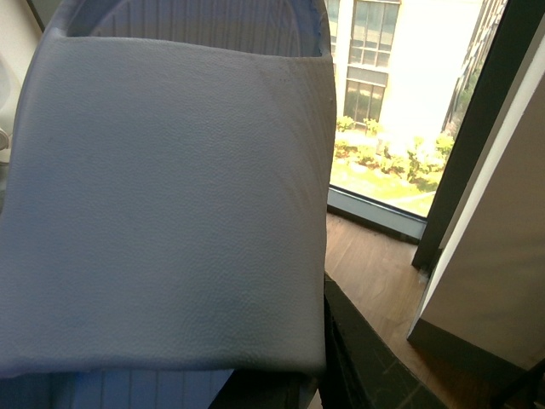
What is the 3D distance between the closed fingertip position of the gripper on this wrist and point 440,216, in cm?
86.0

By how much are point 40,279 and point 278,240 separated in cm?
4.4

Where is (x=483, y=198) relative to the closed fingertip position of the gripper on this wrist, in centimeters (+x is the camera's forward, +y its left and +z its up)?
(43.2, -32.5, 3.9)

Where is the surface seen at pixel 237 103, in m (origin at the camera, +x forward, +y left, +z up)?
(0.067, 0.007, 0.021)

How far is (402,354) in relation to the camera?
0.79m

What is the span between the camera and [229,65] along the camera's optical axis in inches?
2.71

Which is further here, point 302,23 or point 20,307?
point 302,23

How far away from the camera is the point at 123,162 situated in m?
0.06

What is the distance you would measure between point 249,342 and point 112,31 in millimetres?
81

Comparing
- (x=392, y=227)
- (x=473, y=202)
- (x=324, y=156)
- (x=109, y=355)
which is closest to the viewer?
(x=109, y=355)

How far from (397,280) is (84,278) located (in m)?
0.99

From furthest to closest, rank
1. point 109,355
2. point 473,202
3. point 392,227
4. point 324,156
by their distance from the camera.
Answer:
point 392,227 → point 473,202 → point 324,156 → point 109,355

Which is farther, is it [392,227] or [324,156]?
[392,227]

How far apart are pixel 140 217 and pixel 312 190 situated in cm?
3.6

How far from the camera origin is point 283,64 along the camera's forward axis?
0.247ft

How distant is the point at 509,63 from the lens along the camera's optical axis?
583 millimetres

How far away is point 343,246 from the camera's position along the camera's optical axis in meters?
1.04

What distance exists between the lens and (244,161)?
0.07 meters

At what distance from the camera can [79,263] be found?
2.42 inches

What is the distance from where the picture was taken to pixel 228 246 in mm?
61

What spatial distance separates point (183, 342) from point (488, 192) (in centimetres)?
58.7

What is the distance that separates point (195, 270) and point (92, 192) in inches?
0.97

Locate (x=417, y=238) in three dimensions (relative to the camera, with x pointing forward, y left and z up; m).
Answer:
(1.021, -0.438, -0.087)

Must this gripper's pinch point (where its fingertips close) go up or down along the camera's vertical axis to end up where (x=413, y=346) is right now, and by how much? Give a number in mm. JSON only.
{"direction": "down", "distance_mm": 307}

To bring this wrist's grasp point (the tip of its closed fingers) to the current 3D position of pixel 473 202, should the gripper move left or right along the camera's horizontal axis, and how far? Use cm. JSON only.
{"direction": "right", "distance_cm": 34.8}

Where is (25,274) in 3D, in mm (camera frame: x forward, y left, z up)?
(63, 46, -12)

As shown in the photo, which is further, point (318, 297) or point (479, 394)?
point (479, 394)
